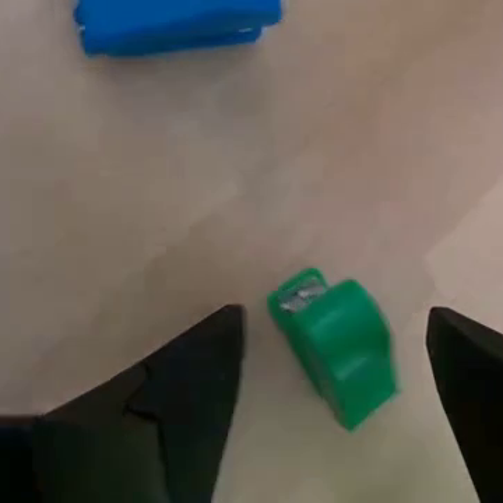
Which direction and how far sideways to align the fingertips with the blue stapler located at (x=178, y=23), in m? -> 0.032 to the left
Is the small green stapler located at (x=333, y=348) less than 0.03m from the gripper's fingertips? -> Yes.
